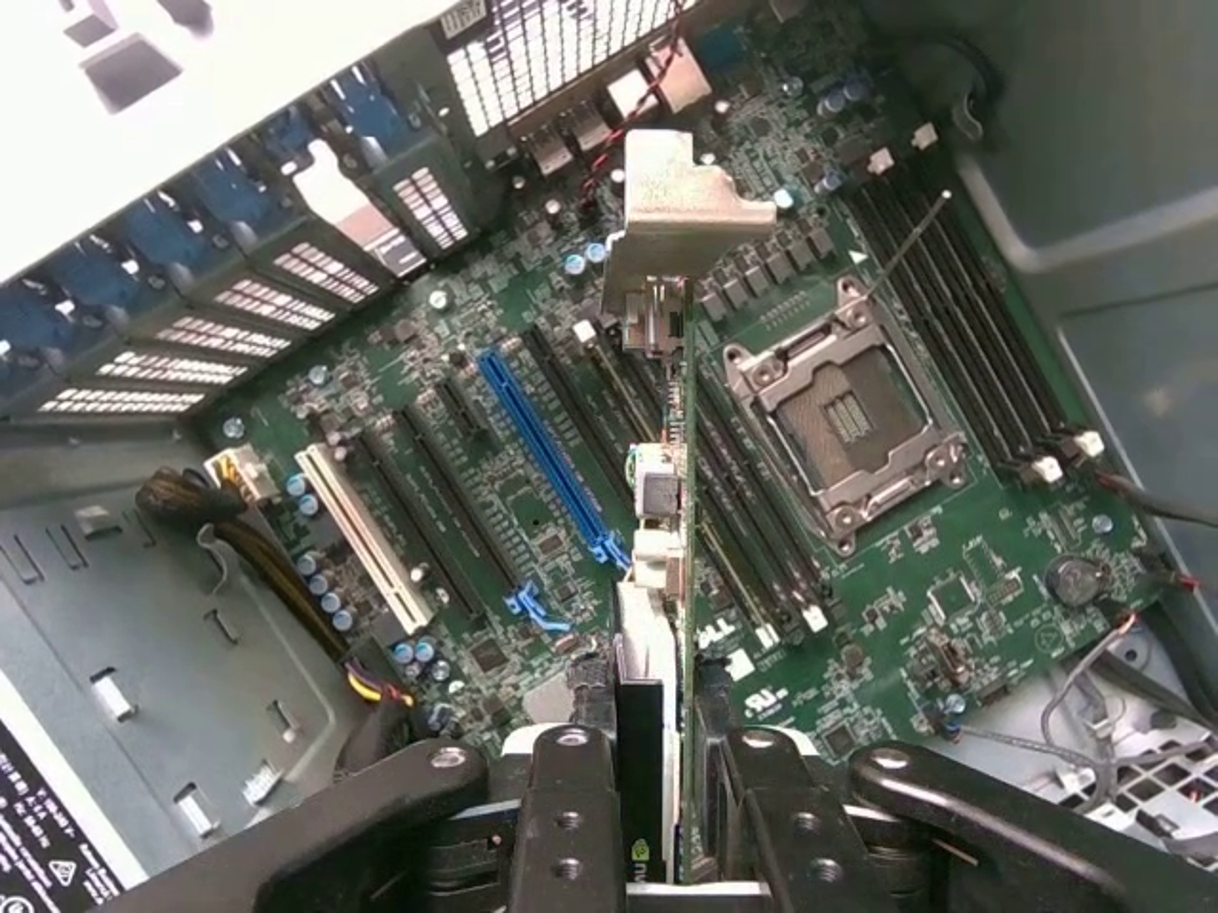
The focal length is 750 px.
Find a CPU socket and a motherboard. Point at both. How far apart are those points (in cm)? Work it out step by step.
CPU socket: pixel (840, 394), depth ≈ 31.2 cm
Motherboard: pixel (910, 541), depth ≈ 32.1 cm
Gap across the image ≈ 7.0 cm
Depth gap = 32.1 − 31.2 = 0.9 cm
Distance = √(gap across the image² + depth gap²) = √(7.0² + 0.9²) = 7.1 cm
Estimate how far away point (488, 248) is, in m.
0.31
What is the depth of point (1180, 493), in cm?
29.5
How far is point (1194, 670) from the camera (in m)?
0.34
